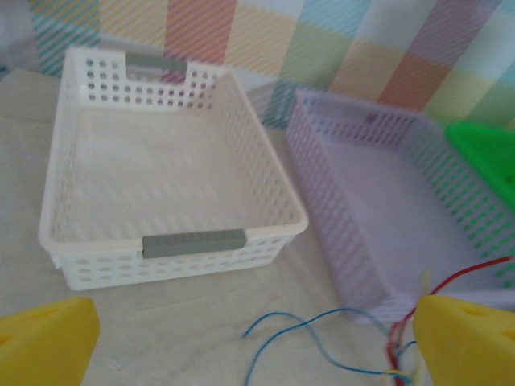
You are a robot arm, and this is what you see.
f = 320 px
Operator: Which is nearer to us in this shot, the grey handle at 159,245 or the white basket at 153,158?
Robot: grey handle
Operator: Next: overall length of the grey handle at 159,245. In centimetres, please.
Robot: 7.7
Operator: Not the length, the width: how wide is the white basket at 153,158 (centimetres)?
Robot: 21.3
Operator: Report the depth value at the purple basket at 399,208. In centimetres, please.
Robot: 47.0
